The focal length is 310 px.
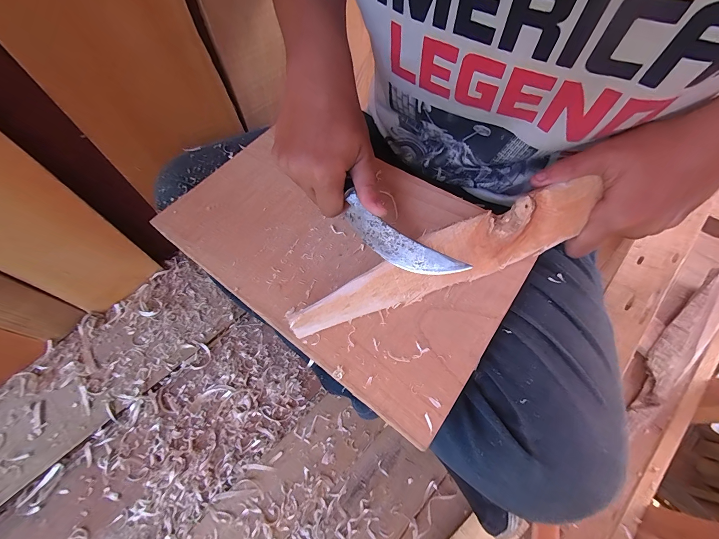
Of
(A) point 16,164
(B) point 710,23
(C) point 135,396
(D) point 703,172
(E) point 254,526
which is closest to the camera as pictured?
(B) point 710,23

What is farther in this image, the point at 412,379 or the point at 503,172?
the point at 503,172

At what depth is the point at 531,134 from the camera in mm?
266

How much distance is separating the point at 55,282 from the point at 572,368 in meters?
0.60

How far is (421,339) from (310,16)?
0.888ft

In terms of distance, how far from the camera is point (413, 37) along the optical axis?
0.25 meters

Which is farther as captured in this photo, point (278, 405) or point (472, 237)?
point (278, 405)

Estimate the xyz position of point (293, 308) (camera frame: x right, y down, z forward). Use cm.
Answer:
(-5.5, 3.2, 26.1)

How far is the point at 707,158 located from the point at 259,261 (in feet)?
1.16

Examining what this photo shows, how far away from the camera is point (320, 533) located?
36.7 centimetres

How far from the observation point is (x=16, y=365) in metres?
0.45

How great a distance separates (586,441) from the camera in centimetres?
20.5

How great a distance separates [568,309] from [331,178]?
0.23m

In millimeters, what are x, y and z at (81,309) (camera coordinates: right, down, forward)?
(-419, 60, 468)

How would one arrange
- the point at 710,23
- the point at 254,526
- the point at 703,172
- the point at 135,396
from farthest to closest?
the point at 135,396 > the point at 254,526 > the point at 703,172 > the point at 710,23

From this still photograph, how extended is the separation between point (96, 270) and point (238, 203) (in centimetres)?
28.3

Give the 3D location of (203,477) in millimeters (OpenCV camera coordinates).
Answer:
(-197, 263, 393)

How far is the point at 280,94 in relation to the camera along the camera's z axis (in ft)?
1.56

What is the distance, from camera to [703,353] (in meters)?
0.45

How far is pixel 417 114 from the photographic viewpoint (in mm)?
317

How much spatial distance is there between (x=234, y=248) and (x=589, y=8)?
307 mm

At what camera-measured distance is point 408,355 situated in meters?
0.24

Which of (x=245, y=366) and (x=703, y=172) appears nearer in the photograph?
(x=703, y=172)
